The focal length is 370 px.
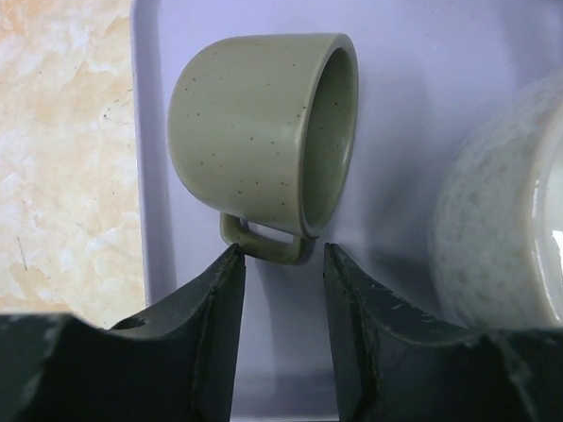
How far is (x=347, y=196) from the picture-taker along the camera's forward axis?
0.154 meters

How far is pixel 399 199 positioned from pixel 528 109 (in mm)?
81

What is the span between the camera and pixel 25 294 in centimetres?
19.6

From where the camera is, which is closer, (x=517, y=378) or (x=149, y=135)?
(x=517, y=378)

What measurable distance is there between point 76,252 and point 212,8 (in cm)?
14.3

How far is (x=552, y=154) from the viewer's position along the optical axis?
5.9 cm

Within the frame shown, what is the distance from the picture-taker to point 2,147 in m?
0.213

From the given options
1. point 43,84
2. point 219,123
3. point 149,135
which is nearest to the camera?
point 219,123

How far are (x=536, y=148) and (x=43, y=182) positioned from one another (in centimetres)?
22.3

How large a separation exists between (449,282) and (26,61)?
0.834ft

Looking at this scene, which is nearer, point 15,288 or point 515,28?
point 515,28

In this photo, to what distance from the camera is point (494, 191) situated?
0.068 m

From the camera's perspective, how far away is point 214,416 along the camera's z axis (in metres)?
0.087

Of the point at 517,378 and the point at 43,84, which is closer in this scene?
the point at 517,378

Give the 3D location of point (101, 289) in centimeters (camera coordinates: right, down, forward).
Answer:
(-9.0, 3.9, 18.3)

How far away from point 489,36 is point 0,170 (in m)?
0.259

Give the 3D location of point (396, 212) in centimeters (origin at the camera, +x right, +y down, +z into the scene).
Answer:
(4.6, 0.1, 14.8)

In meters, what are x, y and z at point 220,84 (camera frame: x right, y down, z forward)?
(-0.017, -0.036, 0.105)

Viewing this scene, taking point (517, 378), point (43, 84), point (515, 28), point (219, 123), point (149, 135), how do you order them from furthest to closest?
point (43, 84) > point (149, 135) > point (515, 28) > point (219, 123) > point (517, 378)

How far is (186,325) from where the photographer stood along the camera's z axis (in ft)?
0.235

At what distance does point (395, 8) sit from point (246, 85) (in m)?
0.097

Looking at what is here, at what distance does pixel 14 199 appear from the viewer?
0.675 feet

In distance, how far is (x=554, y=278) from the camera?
2.26 inches
